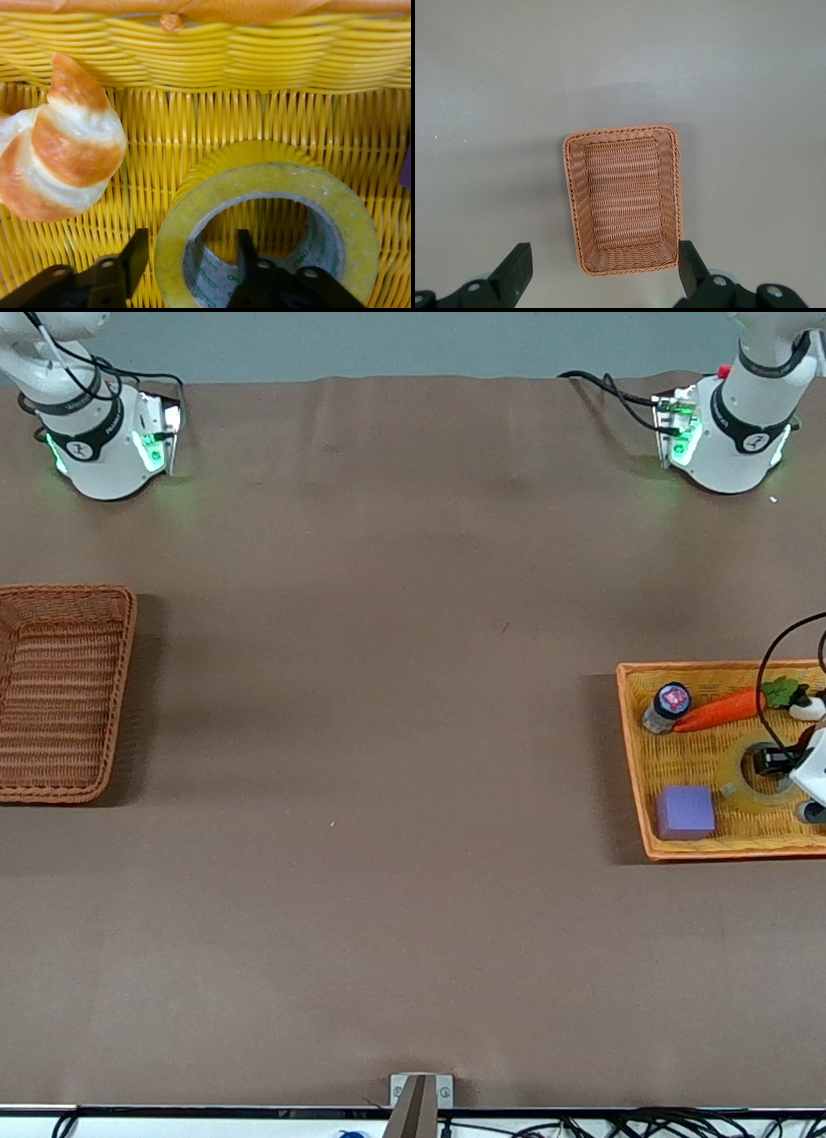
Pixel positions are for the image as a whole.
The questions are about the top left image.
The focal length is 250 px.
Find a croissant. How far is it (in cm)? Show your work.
Pixel: (63, 154)
Edge pixels: (3, 204), (106, 96)
Apparent size = √((106 − 3)² + (204 − 96)²) = 149 px
Actual size ≈ 7.4 cm
Distance from the camera = focal length × actual size / apparent size = 250 × 7.4 / 149 = 12.4 cm
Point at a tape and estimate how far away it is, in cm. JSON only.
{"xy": [270, 186], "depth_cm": 11.1}
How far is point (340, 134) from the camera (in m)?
0.154
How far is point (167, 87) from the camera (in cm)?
14.8
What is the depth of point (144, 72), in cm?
13.4
